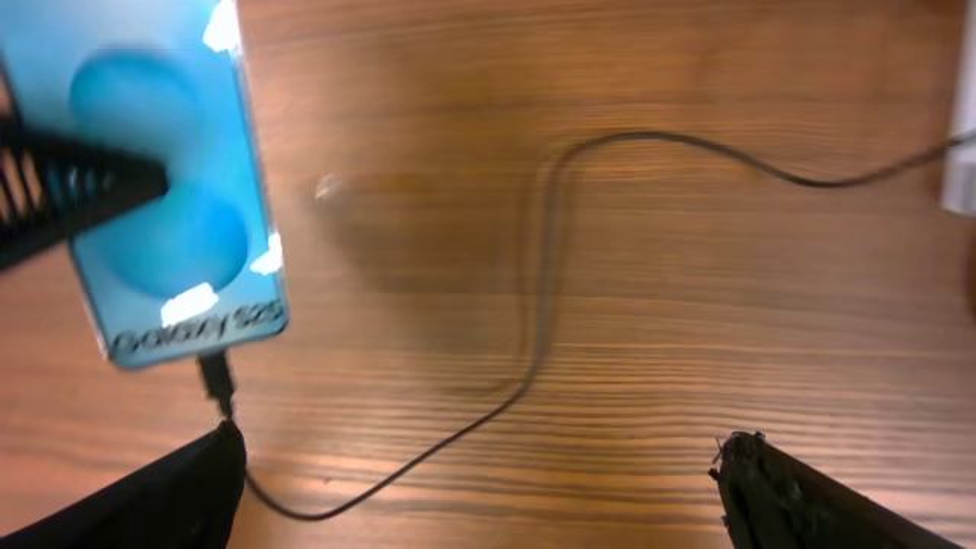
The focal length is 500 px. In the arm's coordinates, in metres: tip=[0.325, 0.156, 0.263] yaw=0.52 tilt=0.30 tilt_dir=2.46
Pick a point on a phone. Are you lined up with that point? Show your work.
Phone: at (130, 81)
Spot straight below the gripper: (526, 266)
Error right in the picture ≈ -0.129 m
Error up in the picture ≈ 0.088 m
Picture right, in the arm's axes = (cos(yaw), sin(yaw)) = (cos(0.52), sin(0.52)) = (0.868, 0.497)
Picture up, in the arm's axes = (-sin(yaw), cos(yaw)) = (-0.497, 0.868)
Move = error right × picture right + error up × picture up = -0.129 × (0.868, 0.497) + 0.088 × (-0.497, 0.868) = (-0.156, 0.012) m
Goal = tip + move = (0.325, 0.156) + (-0.156, 0.012) = (0.169, 0.168) m
Length of the move = √((-0.156)² + 0.012²) = 0.156 m
Lined up (within 0.02 m)? 0.156 ≥ 0.02, so no
